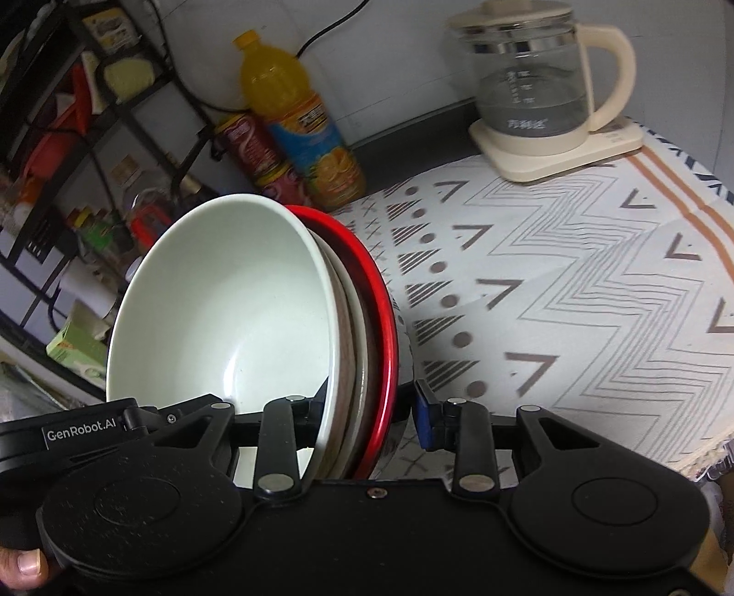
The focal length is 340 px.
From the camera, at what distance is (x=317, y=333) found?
0.515 ft

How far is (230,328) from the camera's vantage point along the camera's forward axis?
17.2cm

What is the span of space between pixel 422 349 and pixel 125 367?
0.23 m

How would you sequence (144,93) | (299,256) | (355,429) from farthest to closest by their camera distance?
(144,93) > (299,256) > (355,429)

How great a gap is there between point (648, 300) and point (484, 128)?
0.32 m

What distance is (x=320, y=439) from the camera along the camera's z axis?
88 millimetres

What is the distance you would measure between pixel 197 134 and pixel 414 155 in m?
0.31

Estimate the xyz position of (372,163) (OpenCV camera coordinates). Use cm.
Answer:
(-0.8, -20.8, 48.0)

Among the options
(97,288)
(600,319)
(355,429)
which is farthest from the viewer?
(97,288)

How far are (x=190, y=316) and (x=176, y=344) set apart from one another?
0.02 m

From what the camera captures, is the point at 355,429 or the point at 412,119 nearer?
the point at 355,429

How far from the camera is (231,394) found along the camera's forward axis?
0.551ft

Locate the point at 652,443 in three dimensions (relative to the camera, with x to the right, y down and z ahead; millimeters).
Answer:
(203, 104, 175)

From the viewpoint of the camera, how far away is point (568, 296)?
267mm

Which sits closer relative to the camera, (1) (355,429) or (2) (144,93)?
(1) (355,429)

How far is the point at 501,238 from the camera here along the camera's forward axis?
0.33 m

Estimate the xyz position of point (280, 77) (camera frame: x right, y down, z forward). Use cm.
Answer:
(-11.2, -26.1, 32.2)

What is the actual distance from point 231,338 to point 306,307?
4.9 centimetres

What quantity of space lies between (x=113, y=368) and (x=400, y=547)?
0.533 ft

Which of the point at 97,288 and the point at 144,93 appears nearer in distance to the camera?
the point at 144,93

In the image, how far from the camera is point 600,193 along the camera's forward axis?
30.8cm

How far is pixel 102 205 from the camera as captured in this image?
0.42 metres

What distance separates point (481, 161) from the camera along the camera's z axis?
1.336ft
